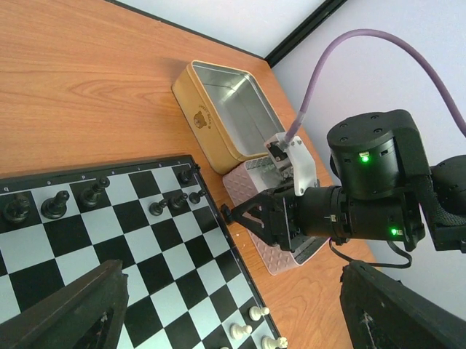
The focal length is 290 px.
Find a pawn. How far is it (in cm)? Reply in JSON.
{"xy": [238, 331], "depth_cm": 30.5}
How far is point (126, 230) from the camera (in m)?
0.285
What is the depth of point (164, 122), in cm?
42.2
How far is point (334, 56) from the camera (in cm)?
78.4
